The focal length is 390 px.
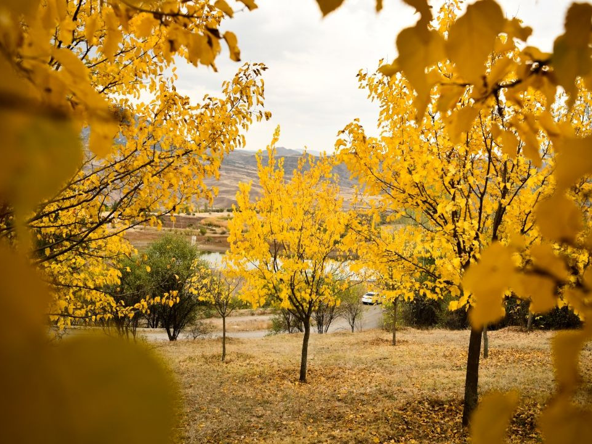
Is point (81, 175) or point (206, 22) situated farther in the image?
point (81, 175)

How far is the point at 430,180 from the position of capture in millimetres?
4433

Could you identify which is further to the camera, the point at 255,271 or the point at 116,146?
the point at 255,271

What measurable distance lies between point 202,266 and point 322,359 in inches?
468

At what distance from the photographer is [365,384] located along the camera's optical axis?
9.83 metres

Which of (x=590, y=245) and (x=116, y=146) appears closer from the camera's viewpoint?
(x=590, y=245)

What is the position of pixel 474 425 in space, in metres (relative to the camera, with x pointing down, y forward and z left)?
(0.32, 0.58, -0.28)

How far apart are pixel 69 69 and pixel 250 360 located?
15289 millimetres

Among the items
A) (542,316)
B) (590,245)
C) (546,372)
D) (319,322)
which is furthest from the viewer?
(319,322)

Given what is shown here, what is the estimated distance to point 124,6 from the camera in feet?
3.72

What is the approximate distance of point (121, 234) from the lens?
19.7ft

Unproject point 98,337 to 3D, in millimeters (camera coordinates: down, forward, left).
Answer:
(101, 352, 171)

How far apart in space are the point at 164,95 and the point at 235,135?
801 mm

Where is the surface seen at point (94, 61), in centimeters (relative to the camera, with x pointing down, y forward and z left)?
(-167, 419, 208)

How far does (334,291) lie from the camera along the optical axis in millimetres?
12401

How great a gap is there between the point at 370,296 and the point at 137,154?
104 ft

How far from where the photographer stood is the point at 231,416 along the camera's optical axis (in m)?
8.09

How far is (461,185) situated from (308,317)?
7.05 meters

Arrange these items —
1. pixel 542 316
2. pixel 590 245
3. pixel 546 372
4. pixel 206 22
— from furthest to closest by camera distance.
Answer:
pixel 542 316 > pixel 546 372 > pixel 206 22 > pixel 590 245

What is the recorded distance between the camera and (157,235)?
33.9 meters

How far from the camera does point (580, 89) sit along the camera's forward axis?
3939mm

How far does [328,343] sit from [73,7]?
1751 centimetres

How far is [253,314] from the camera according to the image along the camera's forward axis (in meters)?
37.2
